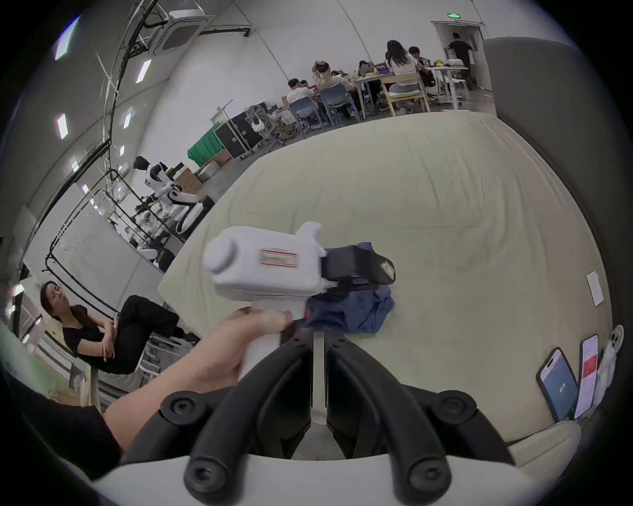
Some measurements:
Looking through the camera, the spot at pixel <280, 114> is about 3.431 m away.
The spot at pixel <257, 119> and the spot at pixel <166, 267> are 3.251 m apart.
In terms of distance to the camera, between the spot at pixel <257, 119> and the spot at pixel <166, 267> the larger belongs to the spot at pixel <257, 119>.
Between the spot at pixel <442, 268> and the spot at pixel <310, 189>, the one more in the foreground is the spot at pixel <442, 268>.
